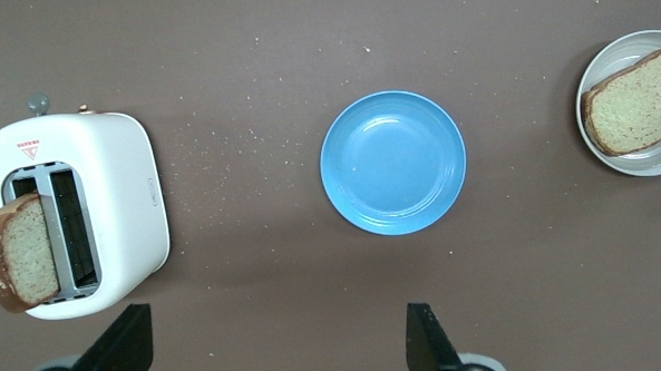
Q: Is the bread seen at column 16, row 247 beyond where the jaws end up after a 7.6 inches advance along their pointing direction?
A: Yes
Q: Which side of the fingers is the toaster seen at column 87, row 160 on, and how far over? No need to be exact.
A: Left 9 inches
Q: Checking alignment with the bread seen at column 16, row 247: does the arm go left or right?
A: Left
Q: Going 19 inches along the direction the fingers point: short of the toaster seen at column 87, row 160 still?
A: No
